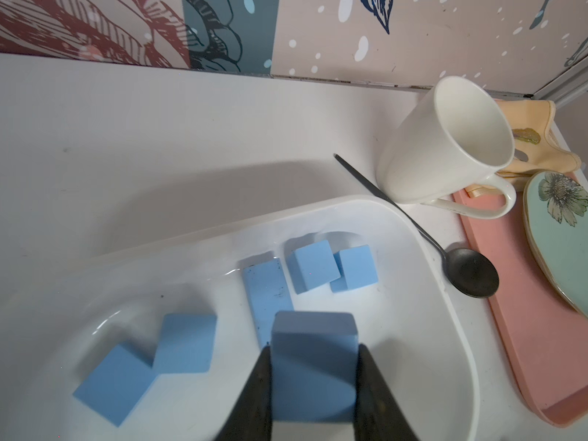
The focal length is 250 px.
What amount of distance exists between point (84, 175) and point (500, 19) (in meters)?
0.497

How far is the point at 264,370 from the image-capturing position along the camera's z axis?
8.0 cm

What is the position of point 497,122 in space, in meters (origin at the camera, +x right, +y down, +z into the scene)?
(0.176, -0.079, 0.199)

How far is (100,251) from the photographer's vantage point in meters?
0.184

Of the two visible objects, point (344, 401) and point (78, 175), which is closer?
point (344, 401)

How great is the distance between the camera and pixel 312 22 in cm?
26.3

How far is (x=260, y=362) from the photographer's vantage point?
3.30 inches

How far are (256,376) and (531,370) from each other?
0.325m

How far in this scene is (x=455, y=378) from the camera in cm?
16.8

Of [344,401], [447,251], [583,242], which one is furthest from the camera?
[583,242]

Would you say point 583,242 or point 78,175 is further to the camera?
point 583,242

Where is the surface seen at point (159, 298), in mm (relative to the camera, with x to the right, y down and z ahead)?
(-92, 50, 179)

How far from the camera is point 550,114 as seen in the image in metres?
0.368

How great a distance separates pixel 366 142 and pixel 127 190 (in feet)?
0.776

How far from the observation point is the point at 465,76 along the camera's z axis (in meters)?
0.387

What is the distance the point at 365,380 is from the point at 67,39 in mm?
333

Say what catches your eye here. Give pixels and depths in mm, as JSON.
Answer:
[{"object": "sixth light blue block", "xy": [313, 376], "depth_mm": 81}]

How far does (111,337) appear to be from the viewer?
6.59 inches
